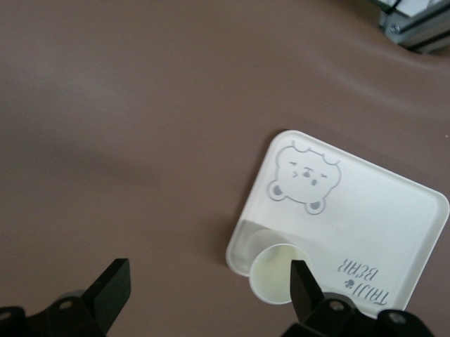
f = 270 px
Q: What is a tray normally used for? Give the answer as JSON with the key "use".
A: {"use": "holding or carrying items such as food and drinks"}
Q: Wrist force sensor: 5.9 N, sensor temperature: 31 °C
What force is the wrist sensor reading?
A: 5.9 N
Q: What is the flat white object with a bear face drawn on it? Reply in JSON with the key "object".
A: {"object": "tray"}
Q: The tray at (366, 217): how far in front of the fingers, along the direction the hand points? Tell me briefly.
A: Roughly 248 mm.
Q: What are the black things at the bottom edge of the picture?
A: The gripper's fingers
